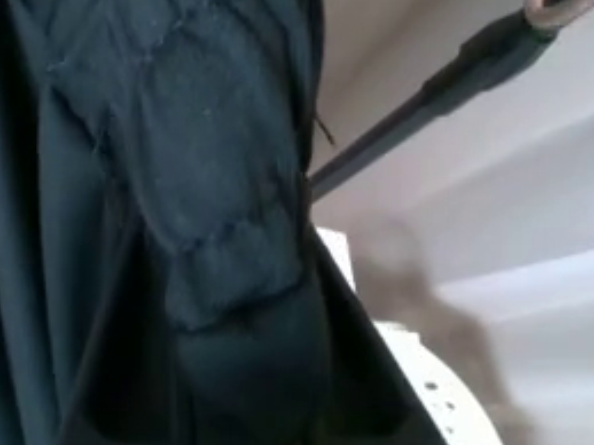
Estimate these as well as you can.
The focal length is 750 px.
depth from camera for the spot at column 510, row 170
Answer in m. 0.94 meters or so.
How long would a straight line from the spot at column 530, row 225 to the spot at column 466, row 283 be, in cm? Roughly 18 centimeters in a straight line.
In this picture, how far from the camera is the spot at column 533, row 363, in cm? About 112 centimeters.
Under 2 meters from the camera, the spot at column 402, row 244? Yep.
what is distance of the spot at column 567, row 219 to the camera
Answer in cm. Estimated at 89 centimeters.
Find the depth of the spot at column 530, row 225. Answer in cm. It's about 95 centimeters away.
